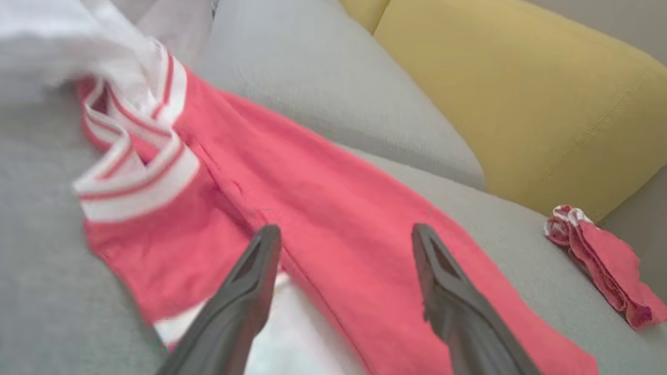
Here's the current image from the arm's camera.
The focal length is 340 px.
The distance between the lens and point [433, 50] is 1.077 meters.
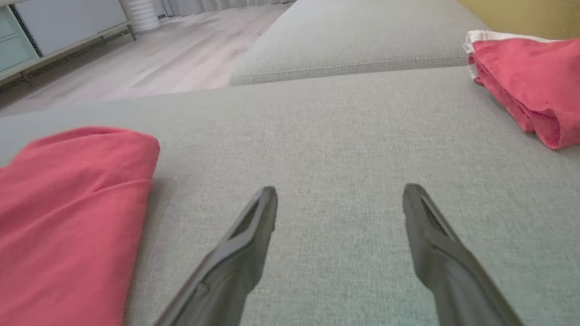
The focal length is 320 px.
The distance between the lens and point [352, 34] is 0.622 meters.
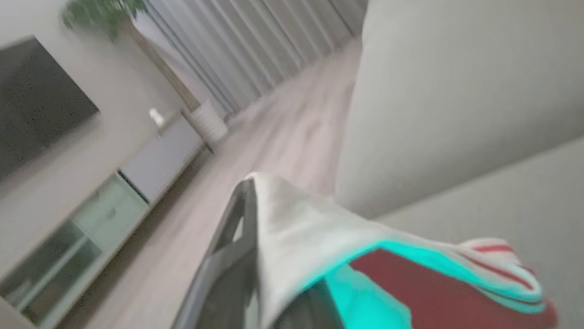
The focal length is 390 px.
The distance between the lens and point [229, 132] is 3.613 meters.
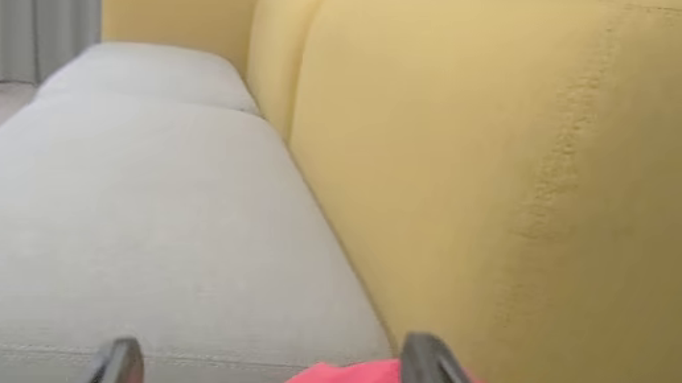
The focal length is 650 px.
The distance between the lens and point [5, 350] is 0.485 meters.
